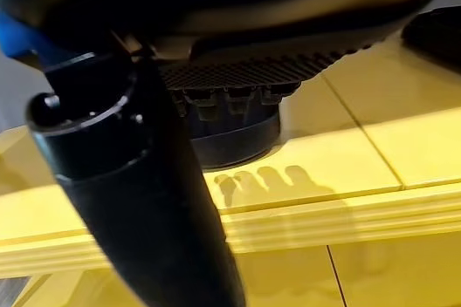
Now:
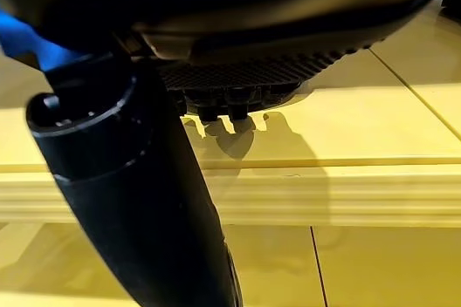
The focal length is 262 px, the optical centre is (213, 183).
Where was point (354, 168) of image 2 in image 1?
[314, 205]
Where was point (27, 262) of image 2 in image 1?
[75, 303]
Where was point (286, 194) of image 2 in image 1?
[269, 229]
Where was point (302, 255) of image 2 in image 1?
[320, 268]
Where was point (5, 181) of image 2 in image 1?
[72, 244]
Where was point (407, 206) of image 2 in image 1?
[359, 227]
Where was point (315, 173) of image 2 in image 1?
[286, 212]
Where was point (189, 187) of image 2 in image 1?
on the gripper
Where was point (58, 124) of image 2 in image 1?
on the gripper
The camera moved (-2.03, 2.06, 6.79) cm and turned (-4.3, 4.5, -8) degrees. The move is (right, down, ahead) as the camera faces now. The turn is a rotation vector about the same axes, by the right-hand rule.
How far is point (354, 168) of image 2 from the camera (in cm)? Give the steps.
Match in image 1: (314, 205)
Lens distortion: small
Corrected for the turn = (314, 205) rotated by (4.3, -4.5, 8) degrees = (288, 197)
Disparity in x = 288 − 354 = -66 px
Pixels from centre = 288 − 213 = 75 px
Depth = (focal length × move right − pixels from centre × move ahead) / disparity = (262 × (-2.03) − 75 × 6.79) / (-66) = (-531.86 − 509.25) / (-66) = -1041.11 / (-66) = 15.8 cm
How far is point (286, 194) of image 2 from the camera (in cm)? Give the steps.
Match in image 1: (269, 229)
Lens distortion: small
Corrected for the turn = (269, 229) rotated by (4.3, -4.5, 8) degrees = (242, 214)
Disparity in x = 242 − 286 = -44 px
Pixels from centre = 242 − 213 = 29 px
Depth = (focal length × move right − pixels from centre × move ahead) / disparity = (262 × (-2.03) − 29 × 6.79) / (-44) = (-531.86 − 196.91) / (-44) = -728.77 / (-44) = 16.6 cm
